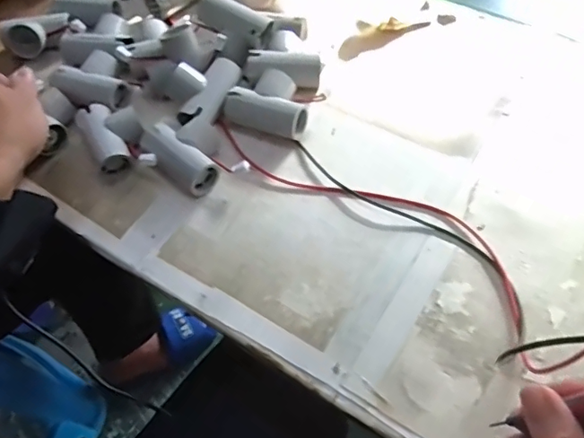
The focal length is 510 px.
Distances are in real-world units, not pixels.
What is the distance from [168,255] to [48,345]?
3.243 feet

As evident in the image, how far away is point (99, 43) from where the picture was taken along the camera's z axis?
1.801ft

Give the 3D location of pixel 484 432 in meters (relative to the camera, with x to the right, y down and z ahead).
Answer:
(0.128, 0.142, 0.342)

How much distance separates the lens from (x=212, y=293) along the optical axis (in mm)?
418

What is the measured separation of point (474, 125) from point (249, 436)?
0.362m

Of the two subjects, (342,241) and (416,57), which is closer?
(342,241)

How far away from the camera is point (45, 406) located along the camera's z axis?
103.8cm

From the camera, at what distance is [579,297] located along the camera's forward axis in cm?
38.9

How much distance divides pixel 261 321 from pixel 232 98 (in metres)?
0.220

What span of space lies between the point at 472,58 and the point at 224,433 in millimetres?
451

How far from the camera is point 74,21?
22.29 inches

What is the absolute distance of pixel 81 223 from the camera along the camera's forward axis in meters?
0.460

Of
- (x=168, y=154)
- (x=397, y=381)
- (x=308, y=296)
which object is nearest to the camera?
(x=397, y=381)

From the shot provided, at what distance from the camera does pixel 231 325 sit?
1.315ft

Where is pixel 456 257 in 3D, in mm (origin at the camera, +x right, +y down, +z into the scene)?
(131, 30, 411)

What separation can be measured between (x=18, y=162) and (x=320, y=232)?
26.1cm

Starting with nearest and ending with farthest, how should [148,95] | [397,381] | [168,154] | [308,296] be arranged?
[397,381] < [308,296] < [168,154] < [148,95]

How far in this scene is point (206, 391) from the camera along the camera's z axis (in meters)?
0.492

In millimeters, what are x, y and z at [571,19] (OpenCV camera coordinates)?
(340, -243, 624)

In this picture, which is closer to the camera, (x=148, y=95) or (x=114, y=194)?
(x=114, y=194)

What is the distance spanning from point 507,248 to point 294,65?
265 millimetres

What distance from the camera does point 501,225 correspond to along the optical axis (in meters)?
0.424
